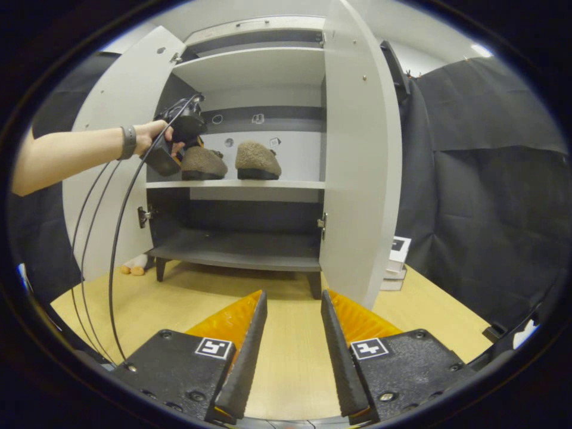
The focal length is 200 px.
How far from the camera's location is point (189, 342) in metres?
0.06

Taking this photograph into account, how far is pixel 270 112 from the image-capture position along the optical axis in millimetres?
607

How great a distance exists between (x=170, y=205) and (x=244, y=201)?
10.51 inches

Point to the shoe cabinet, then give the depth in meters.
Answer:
(243, 119), 0.618 meters

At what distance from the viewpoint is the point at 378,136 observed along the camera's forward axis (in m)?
0.15

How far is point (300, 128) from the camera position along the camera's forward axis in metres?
0.62

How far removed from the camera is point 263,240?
56.9 centimetres

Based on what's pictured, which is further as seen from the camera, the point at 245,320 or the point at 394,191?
the point at 394,191

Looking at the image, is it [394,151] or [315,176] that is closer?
[394,151]

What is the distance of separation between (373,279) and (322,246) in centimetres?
22.7

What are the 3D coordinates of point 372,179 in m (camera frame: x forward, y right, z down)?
(0.174, 0.086, -0.041)

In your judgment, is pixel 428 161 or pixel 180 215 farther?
pixel 428 161

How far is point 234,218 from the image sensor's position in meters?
0.69

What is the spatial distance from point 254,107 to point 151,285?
0.77 metres

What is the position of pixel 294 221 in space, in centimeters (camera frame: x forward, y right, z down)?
(68.3, 2.9, 2.8)

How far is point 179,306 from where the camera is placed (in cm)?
37.6

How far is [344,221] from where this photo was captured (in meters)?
0.26

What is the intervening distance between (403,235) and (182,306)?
110.8 centimetres
